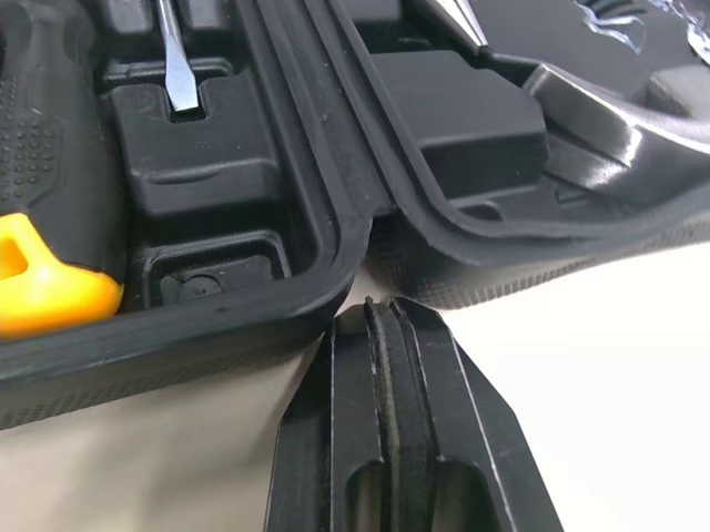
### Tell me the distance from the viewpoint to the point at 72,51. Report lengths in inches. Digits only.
4.0

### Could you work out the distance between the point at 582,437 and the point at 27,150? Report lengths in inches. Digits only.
5.0

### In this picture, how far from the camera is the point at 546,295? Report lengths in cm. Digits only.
11.2

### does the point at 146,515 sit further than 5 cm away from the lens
Yes.

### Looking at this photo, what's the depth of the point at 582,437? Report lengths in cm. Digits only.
9.5

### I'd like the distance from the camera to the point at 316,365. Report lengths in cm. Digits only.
7.5

